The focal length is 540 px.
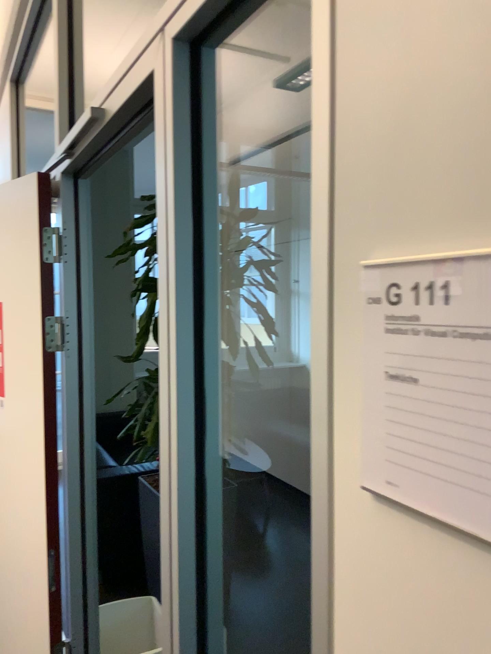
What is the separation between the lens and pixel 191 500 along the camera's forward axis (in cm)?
98

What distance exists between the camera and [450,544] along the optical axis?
43 cm

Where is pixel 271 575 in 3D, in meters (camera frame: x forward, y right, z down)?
(3.26, 0.16, 1.53)

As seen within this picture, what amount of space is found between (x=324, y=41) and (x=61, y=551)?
1.85 metres

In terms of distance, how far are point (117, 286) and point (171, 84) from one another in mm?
4033

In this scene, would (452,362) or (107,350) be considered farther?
(107,350)

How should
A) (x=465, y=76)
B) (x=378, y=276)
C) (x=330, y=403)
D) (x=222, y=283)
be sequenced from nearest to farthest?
(x=465, y=76) < (x=378, y=276) < (x=330, y=403) < (x=222, y=283)

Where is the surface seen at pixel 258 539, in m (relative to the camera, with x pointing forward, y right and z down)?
(3.70, 0.09, 1.50)

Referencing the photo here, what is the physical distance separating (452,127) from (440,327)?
15 centimetres

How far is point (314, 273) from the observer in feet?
1.81

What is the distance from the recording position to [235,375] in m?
2.56

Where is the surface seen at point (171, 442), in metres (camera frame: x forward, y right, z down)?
(0.97, -0.13, 0.22)

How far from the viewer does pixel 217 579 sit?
39.3 inches

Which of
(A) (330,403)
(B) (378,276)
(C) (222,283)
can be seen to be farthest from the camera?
(C) (222,283)

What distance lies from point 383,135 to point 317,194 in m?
0.09

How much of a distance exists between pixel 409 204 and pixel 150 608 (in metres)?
2.57

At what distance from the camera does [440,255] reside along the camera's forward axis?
43cm

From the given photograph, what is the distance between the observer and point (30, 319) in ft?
6.35

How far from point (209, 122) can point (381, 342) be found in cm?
62

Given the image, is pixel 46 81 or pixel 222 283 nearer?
pixel 222 283

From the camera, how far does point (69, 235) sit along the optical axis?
1852 mm

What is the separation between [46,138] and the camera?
358 cm
